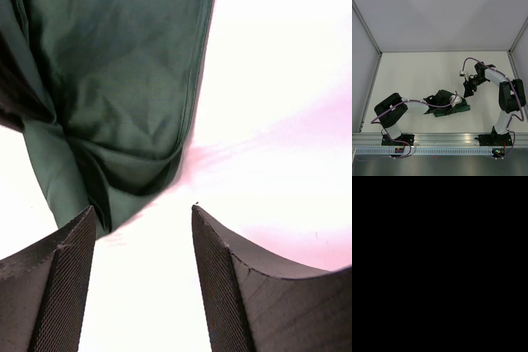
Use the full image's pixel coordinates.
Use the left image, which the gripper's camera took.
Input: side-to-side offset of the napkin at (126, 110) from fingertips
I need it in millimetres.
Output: left 13 mm
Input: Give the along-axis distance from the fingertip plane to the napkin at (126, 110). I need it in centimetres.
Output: 10.4 cm
